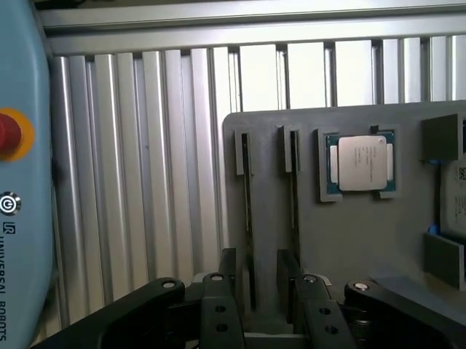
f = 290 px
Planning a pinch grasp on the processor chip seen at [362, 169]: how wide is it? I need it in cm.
3.8
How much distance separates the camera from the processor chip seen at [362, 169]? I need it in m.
0.220
